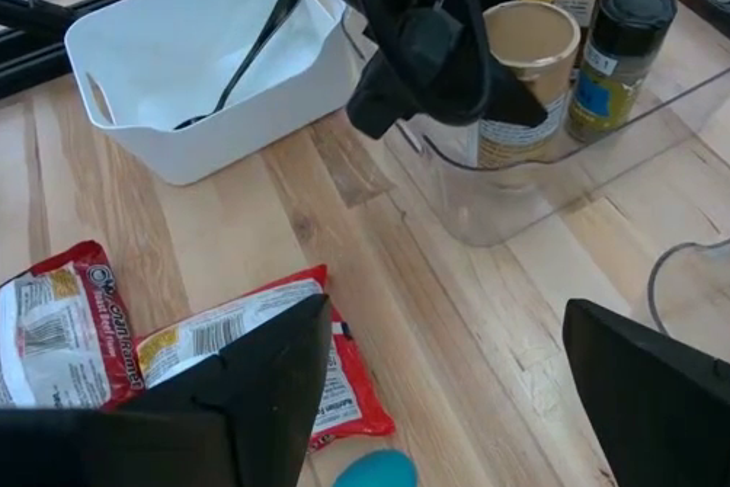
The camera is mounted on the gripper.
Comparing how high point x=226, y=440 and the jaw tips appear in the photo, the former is lower.
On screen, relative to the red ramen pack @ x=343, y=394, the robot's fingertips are higher.
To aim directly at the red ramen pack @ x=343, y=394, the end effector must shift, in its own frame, down.
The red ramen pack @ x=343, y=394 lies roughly 18 cm from the fingertips.
